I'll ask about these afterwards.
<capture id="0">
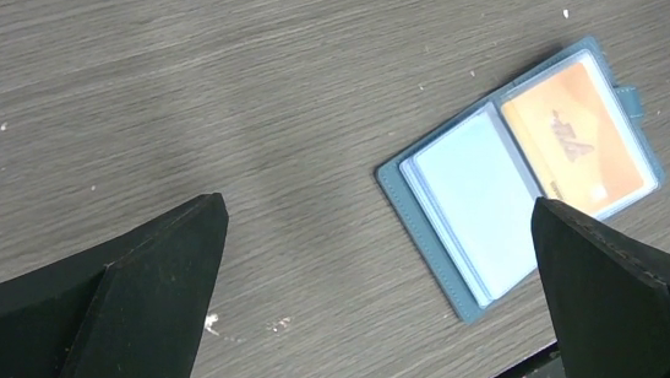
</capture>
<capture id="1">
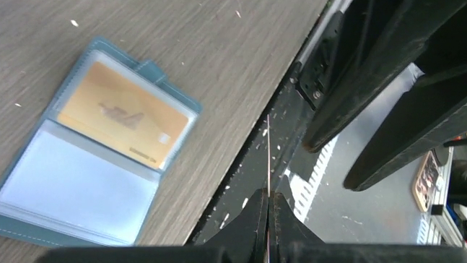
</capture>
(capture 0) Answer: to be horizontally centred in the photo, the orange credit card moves left.
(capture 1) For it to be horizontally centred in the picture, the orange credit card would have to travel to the right.
